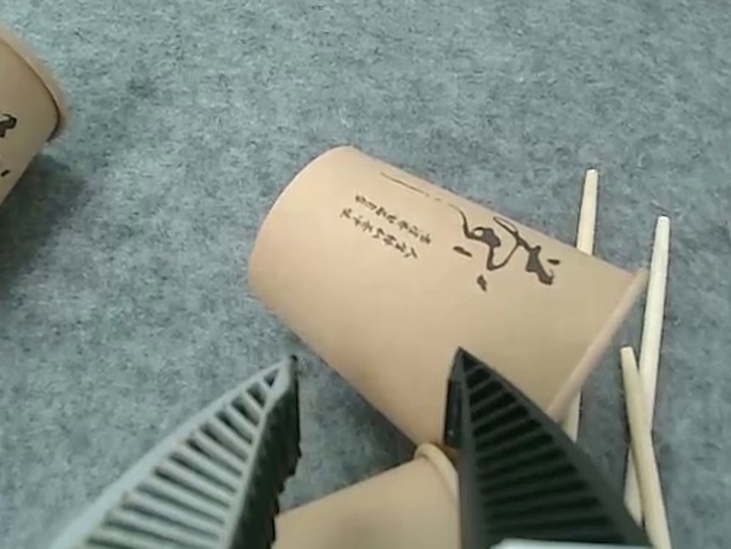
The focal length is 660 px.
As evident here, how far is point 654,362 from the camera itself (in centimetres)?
21.8

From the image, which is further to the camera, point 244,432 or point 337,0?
point 337,0

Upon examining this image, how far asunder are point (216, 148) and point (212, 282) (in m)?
0.058

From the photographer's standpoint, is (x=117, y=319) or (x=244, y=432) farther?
(x=117, y=319)

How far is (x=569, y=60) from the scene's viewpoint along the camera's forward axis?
0.281 metres

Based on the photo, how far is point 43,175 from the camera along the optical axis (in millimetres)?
234

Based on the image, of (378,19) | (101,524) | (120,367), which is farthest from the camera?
(378,19)

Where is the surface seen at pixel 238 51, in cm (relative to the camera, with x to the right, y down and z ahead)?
(-5.3, -9.3, 27.7)

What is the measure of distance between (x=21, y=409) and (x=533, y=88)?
0.720 feet

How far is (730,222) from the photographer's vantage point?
24.7 cm

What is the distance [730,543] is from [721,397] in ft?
0.149

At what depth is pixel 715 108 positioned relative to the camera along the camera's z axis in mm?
273

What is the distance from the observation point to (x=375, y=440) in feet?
0.651

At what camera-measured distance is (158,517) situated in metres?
0.091

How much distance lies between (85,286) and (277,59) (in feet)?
0.409

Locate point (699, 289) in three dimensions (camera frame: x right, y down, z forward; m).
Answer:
(0.117, 0.005, 0.234)

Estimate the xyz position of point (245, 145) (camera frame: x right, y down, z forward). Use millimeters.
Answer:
(-45, -49, 250)

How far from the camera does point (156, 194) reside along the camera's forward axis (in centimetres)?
23.4

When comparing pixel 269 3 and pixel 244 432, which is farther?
pixel 269 3

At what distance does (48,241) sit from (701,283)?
0.736 feet

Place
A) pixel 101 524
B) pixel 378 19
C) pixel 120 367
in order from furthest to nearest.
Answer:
pixel 378 19
pixel 120 367
pixel 101 524

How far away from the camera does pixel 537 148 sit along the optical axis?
0.259 m
